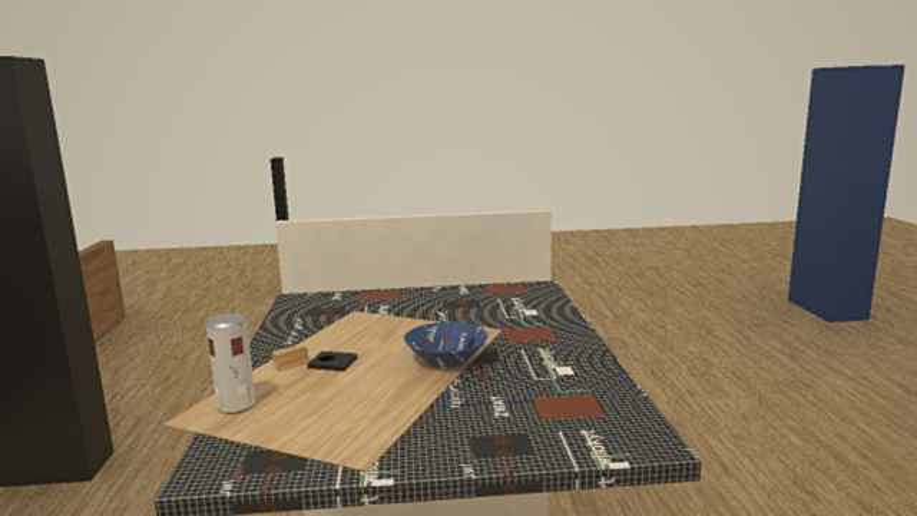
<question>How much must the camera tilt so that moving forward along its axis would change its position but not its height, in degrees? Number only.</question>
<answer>15</answer>
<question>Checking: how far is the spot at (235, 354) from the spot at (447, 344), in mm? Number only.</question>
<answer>364</answer>
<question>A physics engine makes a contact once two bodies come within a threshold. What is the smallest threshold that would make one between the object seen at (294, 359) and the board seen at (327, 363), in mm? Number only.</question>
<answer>8</answer>
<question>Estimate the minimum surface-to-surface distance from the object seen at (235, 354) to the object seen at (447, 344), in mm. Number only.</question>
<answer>239</answer>
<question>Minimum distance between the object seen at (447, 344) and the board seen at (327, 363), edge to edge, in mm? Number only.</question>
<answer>88</answer>
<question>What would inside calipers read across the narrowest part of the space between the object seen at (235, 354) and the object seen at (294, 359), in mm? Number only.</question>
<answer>94</answer>
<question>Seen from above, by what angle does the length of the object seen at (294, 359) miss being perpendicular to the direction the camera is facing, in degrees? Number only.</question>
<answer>36</answer>
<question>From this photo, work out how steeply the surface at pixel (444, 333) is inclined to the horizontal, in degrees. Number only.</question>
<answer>50</answer>
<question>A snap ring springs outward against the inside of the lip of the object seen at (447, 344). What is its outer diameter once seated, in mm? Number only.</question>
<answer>135</answer>
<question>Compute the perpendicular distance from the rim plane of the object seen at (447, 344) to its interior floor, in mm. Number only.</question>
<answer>39</answer>
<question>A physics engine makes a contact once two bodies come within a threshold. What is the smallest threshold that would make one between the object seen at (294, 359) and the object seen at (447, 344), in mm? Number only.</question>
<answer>160</answer>
